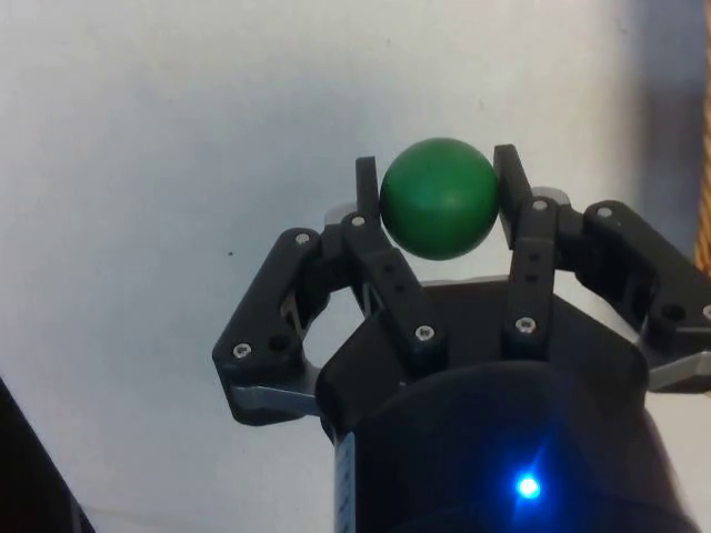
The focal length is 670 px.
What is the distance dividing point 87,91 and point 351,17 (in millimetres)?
139

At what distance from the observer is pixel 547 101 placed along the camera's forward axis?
0.346 m

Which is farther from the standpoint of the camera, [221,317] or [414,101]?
[221,317]

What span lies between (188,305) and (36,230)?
0.098 m

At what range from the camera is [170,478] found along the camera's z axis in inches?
21.61

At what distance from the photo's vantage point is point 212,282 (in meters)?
0.422

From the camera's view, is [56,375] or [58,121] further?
[56,375]

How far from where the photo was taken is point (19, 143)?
364 mm

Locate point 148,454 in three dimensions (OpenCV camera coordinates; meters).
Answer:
(-0.163, 0.138, 0.531)

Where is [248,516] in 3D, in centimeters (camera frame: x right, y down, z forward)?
(-9.4, 20.5, 58.3)

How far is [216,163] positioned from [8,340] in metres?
0.206

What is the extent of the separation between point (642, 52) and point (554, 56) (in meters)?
0.042

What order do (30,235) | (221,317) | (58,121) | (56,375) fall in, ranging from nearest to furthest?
(58,121) < (30,235) < (221,317) < (56,375)

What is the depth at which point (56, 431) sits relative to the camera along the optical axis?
51.4 cm

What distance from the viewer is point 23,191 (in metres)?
0.382

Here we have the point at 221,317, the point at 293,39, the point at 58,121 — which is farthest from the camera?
the point at 221,317

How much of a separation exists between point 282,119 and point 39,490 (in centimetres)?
40.1

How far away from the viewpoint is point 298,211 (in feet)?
1.273

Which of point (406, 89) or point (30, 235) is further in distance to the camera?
point (30, 235)

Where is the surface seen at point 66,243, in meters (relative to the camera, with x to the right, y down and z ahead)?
(-0.173, -0.021, 0.404)

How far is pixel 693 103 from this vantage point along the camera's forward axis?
1.134ft

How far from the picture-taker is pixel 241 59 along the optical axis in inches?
13.11

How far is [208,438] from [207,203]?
0.697 feet
